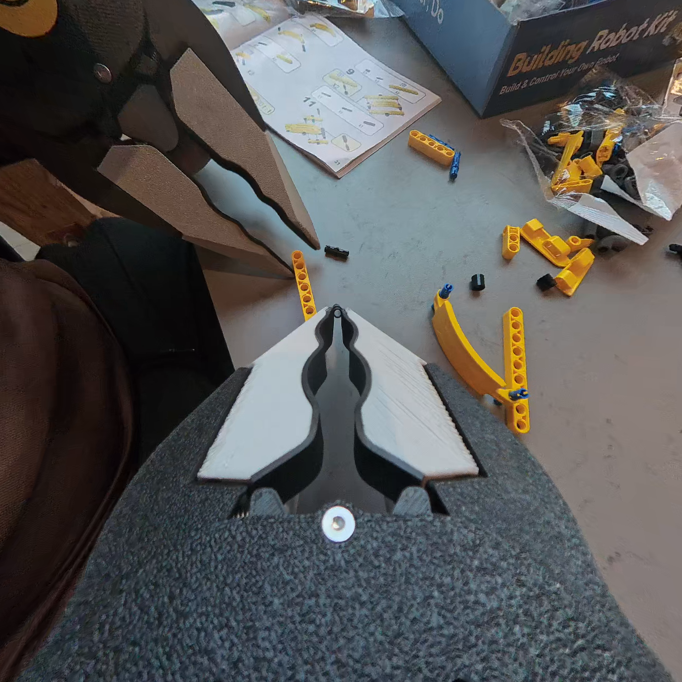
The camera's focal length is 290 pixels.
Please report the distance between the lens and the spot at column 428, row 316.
17.7 cm

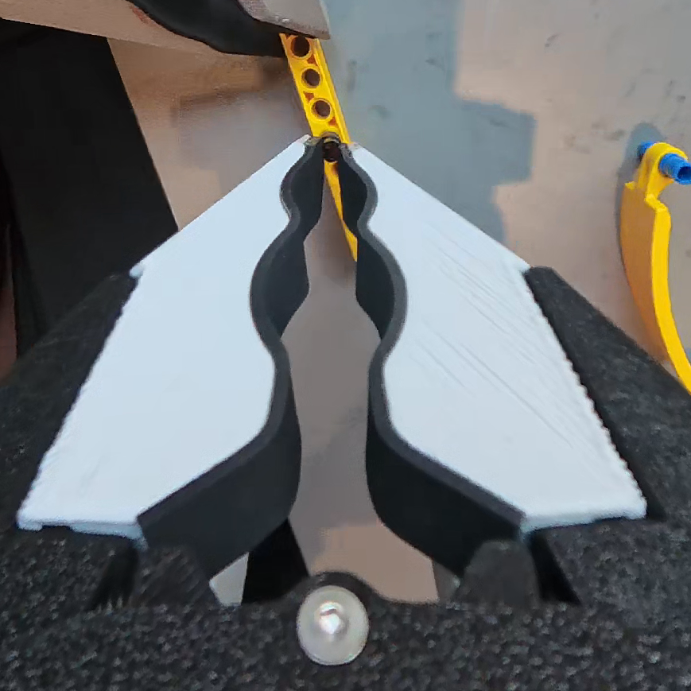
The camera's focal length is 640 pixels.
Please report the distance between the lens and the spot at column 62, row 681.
5.5 cm

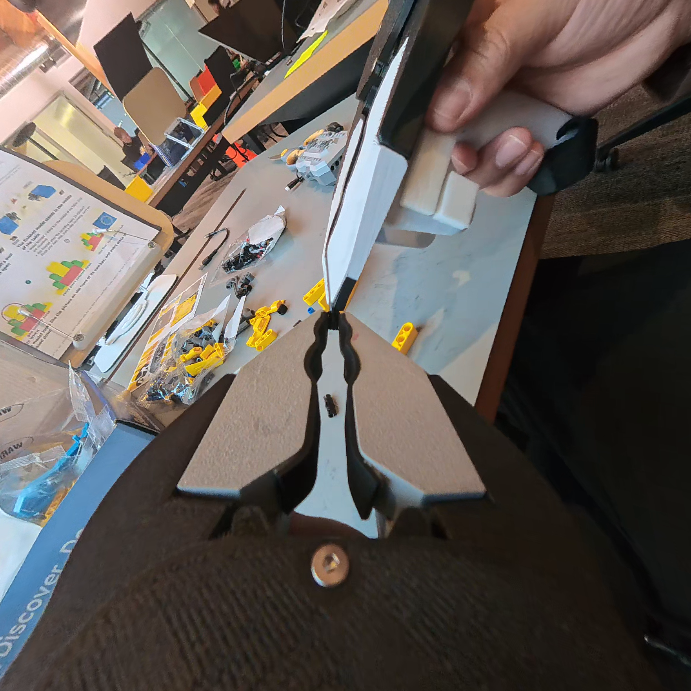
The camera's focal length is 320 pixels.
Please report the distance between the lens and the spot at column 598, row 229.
90.2 cm

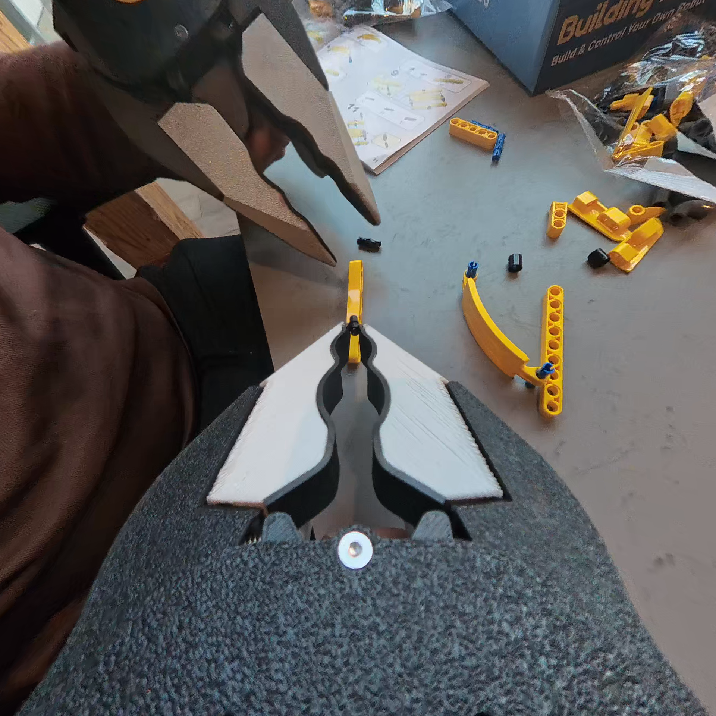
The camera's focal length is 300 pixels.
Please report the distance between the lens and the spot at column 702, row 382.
14.0 cm

